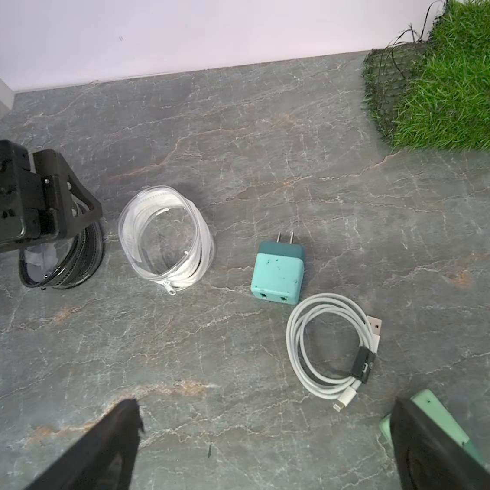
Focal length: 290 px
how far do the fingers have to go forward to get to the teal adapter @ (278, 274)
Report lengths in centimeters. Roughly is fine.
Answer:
About 15 cm.
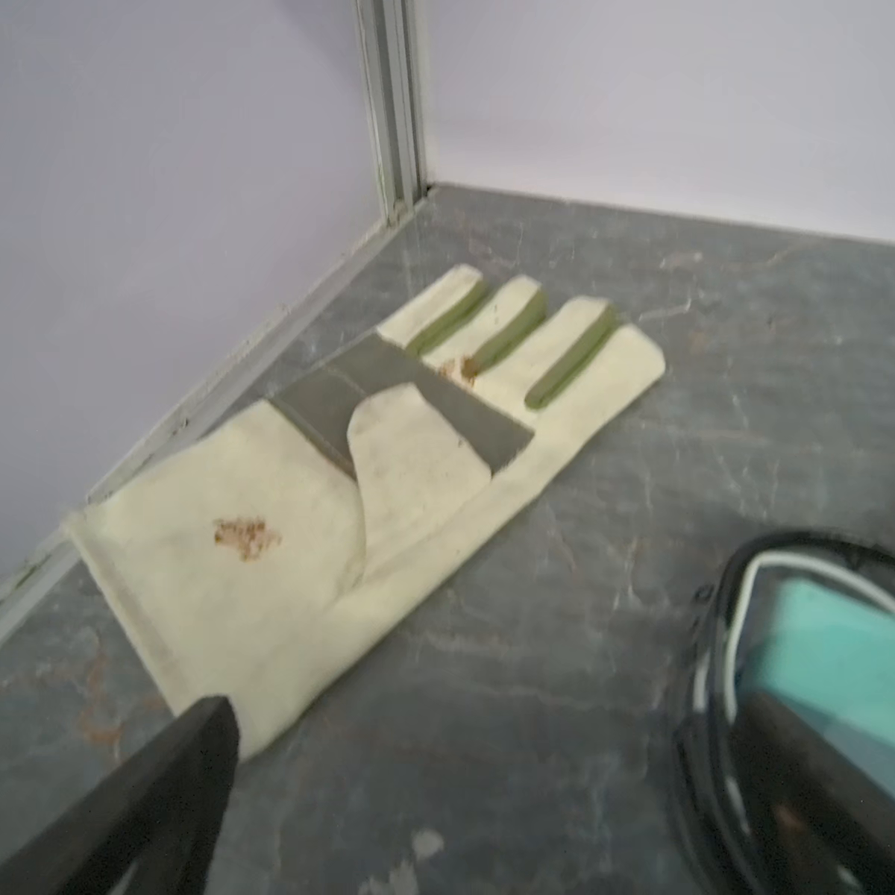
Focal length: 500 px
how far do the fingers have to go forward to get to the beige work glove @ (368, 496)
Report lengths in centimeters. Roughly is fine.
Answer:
About 11 cm.
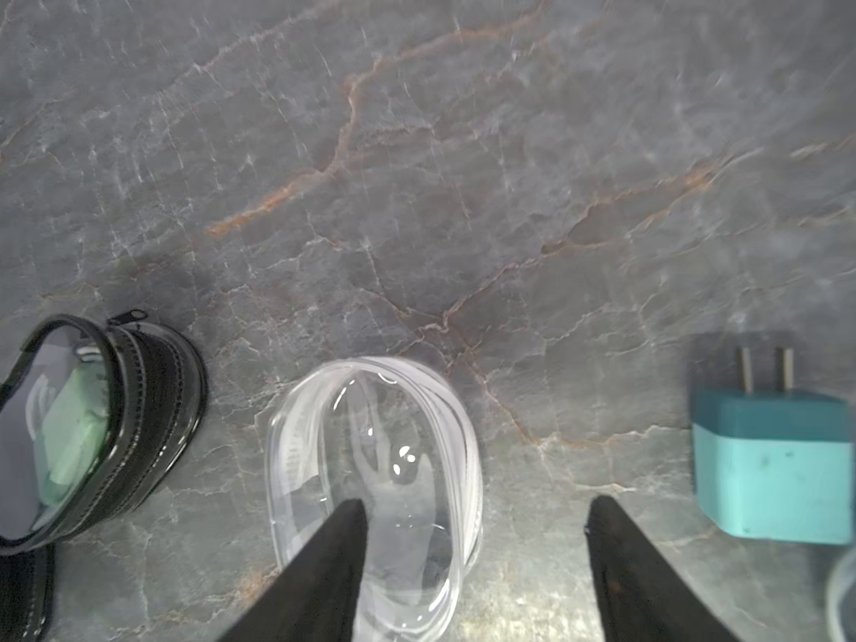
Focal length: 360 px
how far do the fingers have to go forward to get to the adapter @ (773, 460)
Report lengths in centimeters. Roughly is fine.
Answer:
About 3 cm.
